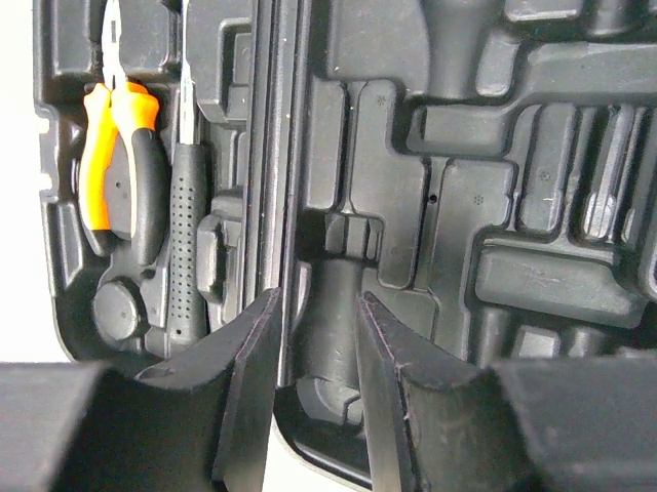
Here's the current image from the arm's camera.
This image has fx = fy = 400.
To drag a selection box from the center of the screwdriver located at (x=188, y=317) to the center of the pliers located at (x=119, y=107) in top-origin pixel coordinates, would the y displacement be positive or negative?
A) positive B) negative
B) negative
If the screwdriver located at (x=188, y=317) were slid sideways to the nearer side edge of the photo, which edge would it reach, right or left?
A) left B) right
A) left
